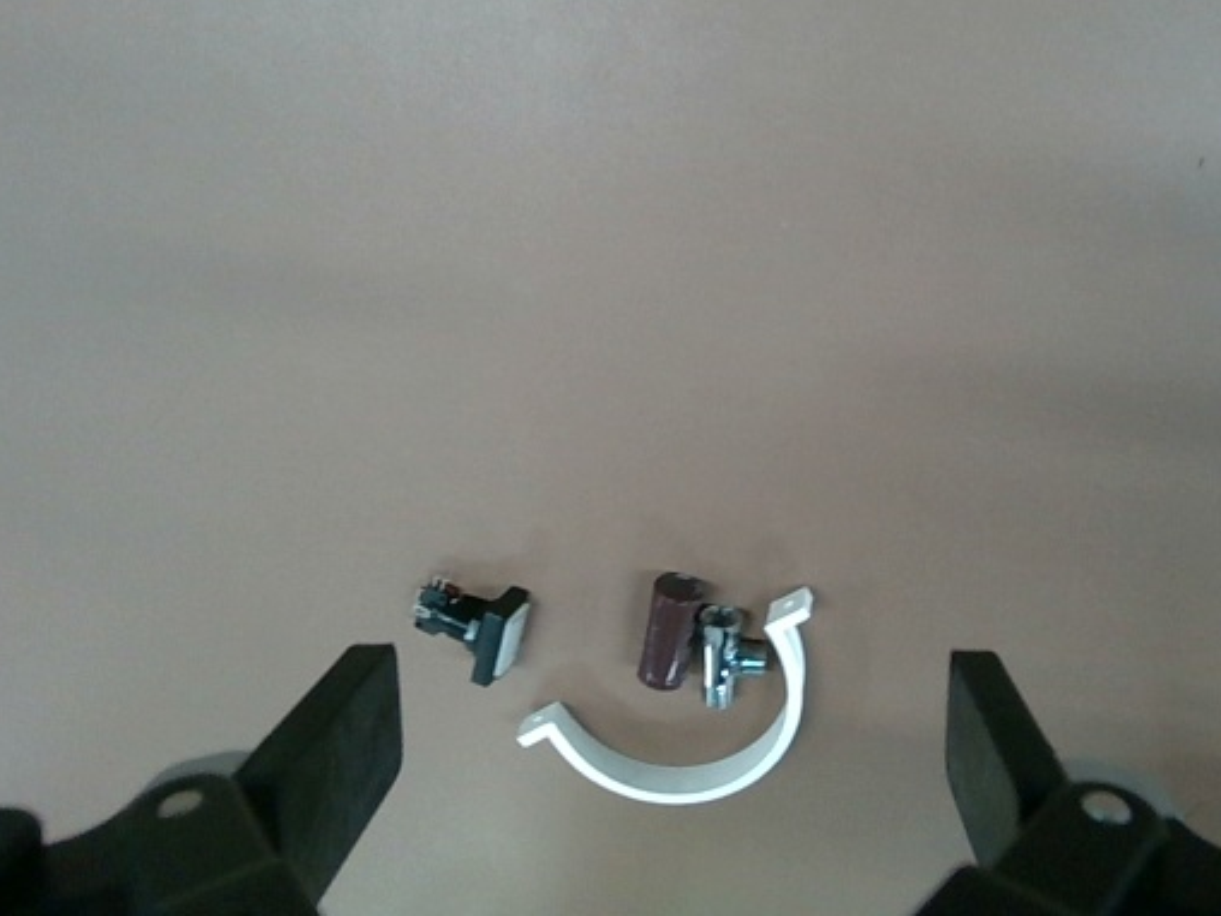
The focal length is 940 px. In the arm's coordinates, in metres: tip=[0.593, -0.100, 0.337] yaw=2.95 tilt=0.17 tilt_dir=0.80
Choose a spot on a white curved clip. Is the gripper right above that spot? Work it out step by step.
White curved clip: at (618, 772)
Spot straight below the gripper: (771, 319)
Gap right in the picture ≈ -0.097 m
Gap up in the picture ≈ -0.279 m
Picture right, in the arm's axes = (cos(yaw), sin(yaw)) = (cos(2.95), sin(2.95)) = (-0.982, 0.190)
Picture up, in the arm's axes = (-sin(yaw), cos(yaw)) = (-0.190, -0.982)
Move = gap right × picture right + gap up × picture up = -0.097 × (-0.982, 0.190) + (-0.279) × (-0.190, -0.982) = (0.148, 0.256) m
New position = tip + move = (0.593, -0.100) + (0.148, 0.256) = (0.741, 0.156) m
Length of the move = √(0.148² + 0.256²) = 0.296 m
Lined up (within 0.02 m)? 0.296 ≥ 0.02, so no
